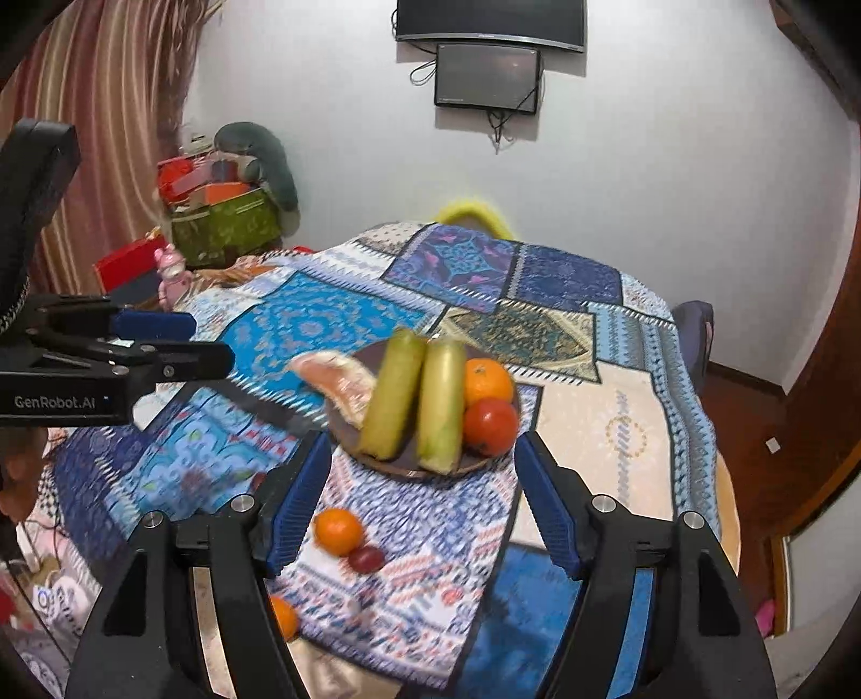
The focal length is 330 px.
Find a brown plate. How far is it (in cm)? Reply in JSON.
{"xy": [404, 464], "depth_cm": 26.5}
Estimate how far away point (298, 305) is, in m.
0.459
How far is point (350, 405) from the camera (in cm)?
31.5
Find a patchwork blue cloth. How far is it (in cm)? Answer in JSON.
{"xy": [456, 265], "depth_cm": 60.4}
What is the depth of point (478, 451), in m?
0.270
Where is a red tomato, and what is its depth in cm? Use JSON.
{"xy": [491, 421], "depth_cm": 25.9}
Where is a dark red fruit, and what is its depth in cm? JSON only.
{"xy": [366, 559], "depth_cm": 20.0}
